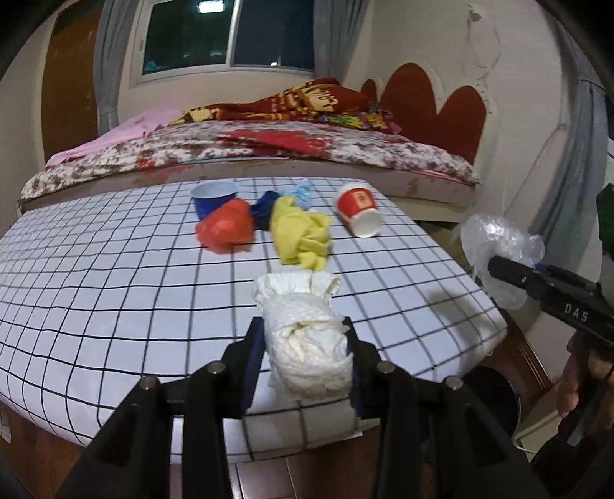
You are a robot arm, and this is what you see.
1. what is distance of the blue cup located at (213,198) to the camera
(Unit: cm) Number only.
33.2
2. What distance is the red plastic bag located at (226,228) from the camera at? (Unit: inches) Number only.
11.2
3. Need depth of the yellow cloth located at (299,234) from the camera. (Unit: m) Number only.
0.273
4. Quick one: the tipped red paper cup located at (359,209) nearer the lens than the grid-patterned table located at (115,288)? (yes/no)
no
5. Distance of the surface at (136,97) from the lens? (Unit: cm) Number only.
123.5
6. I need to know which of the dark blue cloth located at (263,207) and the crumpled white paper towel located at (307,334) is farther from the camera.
dark blue cloth
